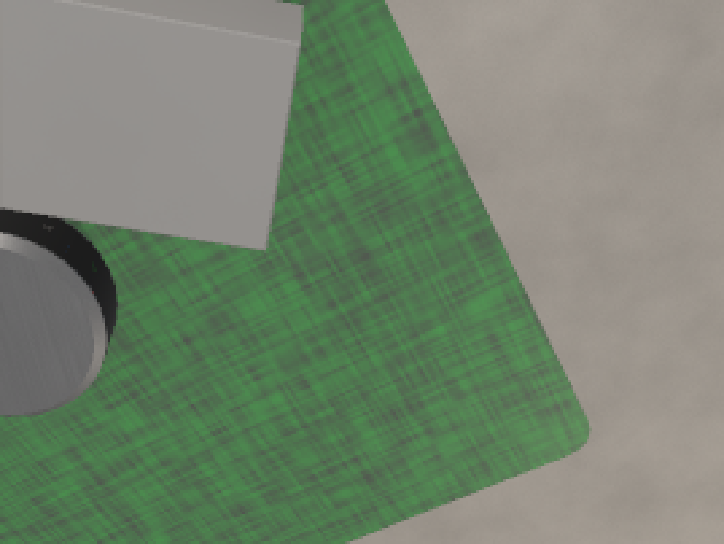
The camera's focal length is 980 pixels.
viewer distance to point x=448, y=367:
43.2 centimetres
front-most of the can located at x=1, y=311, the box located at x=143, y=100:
the box
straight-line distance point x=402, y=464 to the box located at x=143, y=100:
21.8 centimetres
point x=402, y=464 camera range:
45.7 centimetres
